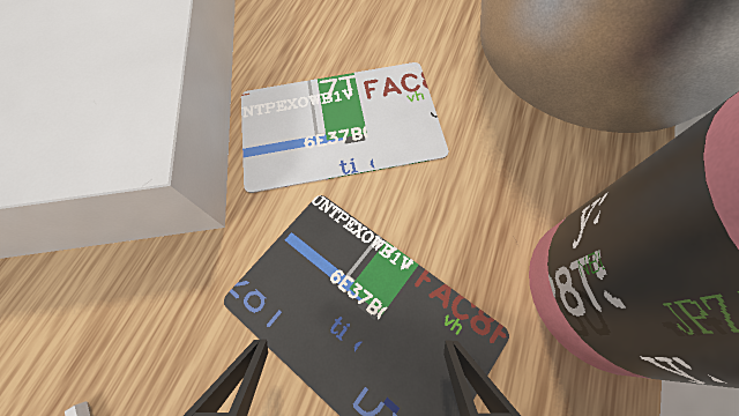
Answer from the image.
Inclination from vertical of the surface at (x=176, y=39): 90 degrees
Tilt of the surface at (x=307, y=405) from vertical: 90 degrees
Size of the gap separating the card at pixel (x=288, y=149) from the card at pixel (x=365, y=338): 7mm
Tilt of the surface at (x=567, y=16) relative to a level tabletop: 84 degrees
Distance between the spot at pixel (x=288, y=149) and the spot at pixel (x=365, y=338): 82mm
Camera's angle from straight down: 23 degrees
